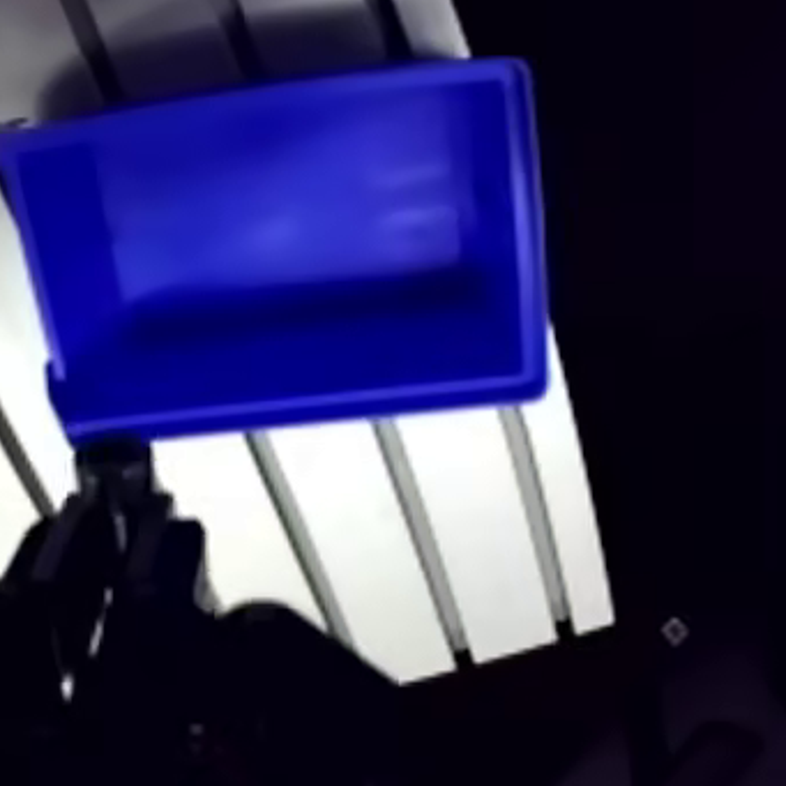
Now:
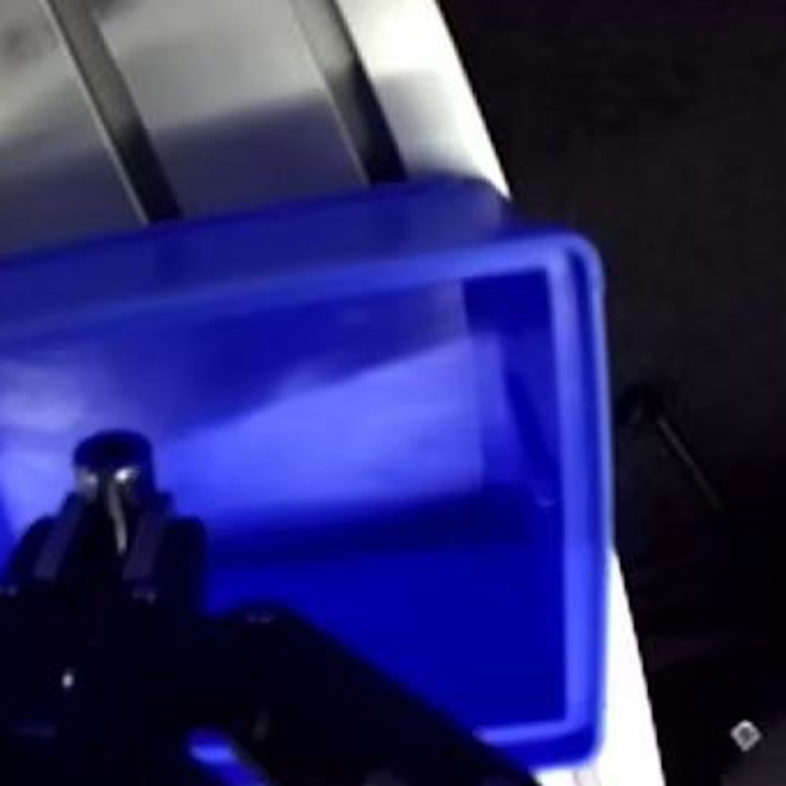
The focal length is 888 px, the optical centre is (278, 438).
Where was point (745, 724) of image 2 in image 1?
[674, 621]
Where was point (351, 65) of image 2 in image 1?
out of view
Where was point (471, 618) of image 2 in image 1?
[453, 335]
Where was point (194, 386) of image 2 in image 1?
[265, 186]
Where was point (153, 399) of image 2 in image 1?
[235, 195]
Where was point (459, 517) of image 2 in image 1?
[441, 284]
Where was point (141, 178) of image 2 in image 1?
[237, 48]
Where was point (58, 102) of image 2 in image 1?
out of view
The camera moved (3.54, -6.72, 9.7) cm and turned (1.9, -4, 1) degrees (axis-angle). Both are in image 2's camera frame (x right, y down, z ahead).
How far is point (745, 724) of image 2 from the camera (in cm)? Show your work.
Same point in image 1: (674, 621)
Lens distortion: too large to triangulate
Depth by eye ≈ 82.0 cm
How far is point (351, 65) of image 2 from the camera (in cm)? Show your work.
Same point in image 1: out of view, so can't triangulate
Depth by eye ≈ 18.6 cm
